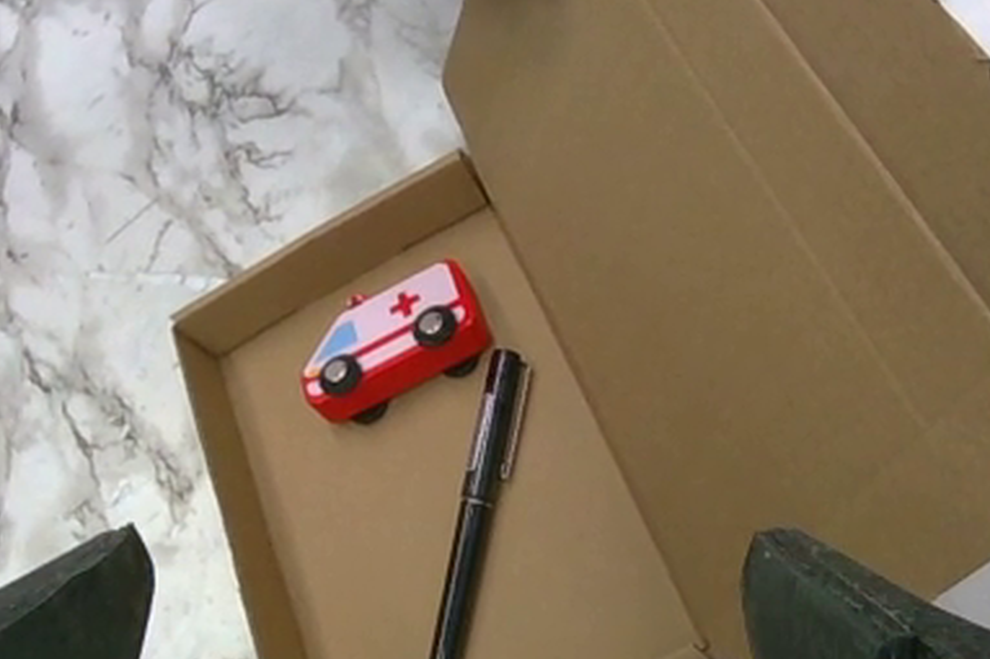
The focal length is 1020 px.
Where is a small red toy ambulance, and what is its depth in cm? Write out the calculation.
Position in the image: (420, 329)
Edge pixels: (303, 388), (477, 302)
Size in pixels = √((477 - 303)² + (388 - 302)²) = 194 px
Physical size ≈ 7.1 cm
Depth = focal length × physical size / size in pixels = 1020 × 7.1 / 194 = 37.3 cm
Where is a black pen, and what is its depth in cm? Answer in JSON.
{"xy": [495, 443], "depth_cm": 35.0}
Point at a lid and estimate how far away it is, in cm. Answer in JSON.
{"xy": [792, 218], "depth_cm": 22.4}
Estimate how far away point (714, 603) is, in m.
0.279
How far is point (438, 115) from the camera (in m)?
0.423
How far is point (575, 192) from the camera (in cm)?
30.8
